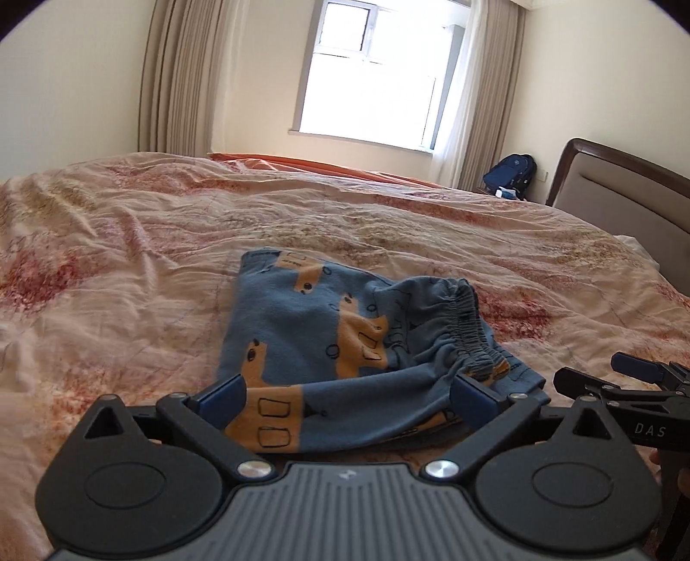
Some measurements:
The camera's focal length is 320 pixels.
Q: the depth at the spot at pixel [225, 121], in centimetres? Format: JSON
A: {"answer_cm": 214.4}
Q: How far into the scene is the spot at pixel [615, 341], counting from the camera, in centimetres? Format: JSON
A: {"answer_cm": 29.7}
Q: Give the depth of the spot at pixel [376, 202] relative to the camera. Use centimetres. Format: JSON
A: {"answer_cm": 58.2}
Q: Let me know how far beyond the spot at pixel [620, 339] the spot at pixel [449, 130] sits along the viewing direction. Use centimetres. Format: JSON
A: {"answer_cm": 209.8}
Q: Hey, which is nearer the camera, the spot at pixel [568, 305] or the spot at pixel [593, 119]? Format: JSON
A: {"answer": "spot at pixel [568, 305]"}
